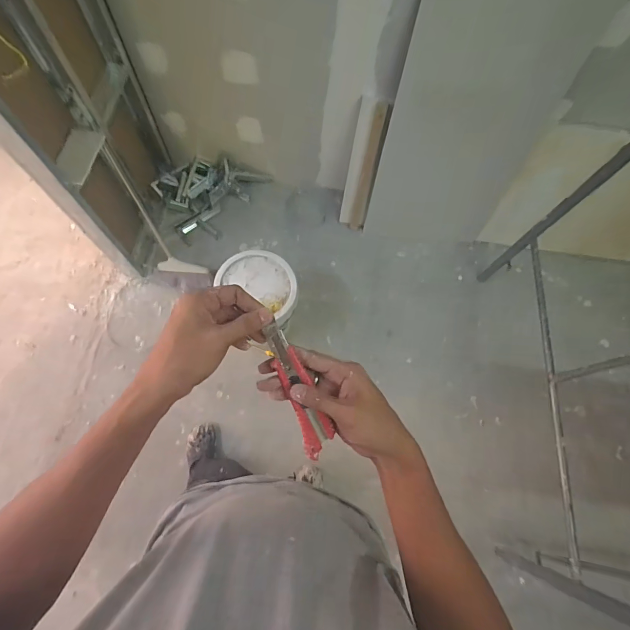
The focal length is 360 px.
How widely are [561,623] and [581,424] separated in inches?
26.77

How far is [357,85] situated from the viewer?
4.175 ft

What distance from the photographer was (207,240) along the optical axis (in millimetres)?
1668

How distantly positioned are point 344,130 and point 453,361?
104.5 cm

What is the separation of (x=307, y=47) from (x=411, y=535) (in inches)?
55.57

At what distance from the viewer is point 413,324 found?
158.6 centimetres

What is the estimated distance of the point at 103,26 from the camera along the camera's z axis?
113.1 cm

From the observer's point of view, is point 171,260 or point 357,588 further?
point 171,260

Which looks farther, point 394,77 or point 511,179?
point 511,179

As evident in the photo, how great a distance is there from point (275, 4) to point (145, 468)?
1674 mm

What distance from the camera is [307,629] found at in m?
0.261

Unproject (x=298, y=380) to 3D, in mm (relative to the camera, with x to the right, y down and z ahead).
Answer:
(-18, 72, 395)

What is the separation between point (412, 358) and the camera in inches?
60.73

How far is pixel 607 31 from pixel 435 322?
1.058 metres

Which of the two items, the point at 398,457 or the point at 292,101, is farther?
the point at 292,101

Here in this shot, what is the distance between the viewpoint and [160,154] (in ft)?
5.282

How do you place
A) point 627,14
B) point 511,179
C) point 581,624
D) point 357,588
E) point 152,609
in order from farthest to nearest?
point 511,179, point 581,624, point 627,14, point 357,588, point 152,609

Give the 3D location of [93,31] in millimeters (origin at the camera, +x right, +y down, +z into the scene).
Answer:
(-698, -892, 1134)

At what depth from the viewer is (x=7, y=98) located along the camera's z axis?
0.828 meters

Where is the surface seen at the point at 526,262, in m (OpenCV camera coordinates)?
(0.900, -0.223, 1.529)

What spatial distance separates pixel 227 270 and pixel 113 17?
85.1cm

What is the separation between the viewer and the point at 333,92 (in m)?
1.321

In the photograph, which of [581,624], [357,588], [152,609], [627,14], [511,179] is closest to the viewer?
[152,609]
